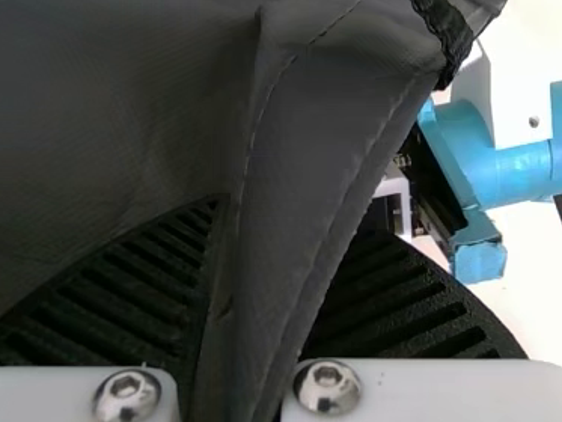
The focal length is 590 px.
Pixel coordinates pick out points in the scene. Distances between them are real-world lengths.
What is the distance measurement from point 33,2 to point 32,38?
0.061ft

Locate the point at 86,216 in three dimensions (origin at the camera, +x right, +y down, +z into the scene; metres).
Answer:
(-0.090, 0.002, 0.276)

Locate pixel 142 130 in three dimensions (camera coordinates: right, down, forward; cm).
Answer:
(-7.0, -4.1, 29.7)

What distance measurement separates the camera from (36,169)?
272mm

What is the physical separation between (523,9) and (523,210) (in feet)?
0.662

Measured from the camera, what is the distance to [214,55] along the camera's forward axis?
1.036 ft

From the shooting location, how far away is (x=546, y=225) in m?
0.504

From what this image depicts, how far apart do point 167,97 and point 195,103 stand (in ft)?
0.047

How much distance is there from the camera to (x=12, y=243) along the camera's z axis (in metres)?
0.262

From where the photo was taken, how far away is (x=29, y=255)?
263 millimetres

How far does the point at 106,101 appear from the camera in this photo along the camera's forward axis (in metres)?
0.292

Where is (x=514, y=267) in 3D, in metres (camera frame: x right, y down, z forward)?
(0.190, 0.046, 0.476)

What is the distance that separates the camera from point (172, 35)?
1.016ft

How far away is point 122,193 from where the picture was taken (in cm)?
28.6

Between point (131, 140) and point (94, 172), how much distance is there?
25mm

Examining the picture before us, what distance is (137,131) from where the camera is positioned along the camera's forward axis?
296 millimetres

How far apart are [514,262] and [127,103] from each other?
0.337 meters

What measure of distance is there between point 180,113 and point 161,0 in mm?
63

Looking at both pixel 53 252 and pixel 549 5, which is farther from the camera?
pixel 549 5

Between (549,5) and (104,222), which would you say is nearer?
(104,222)
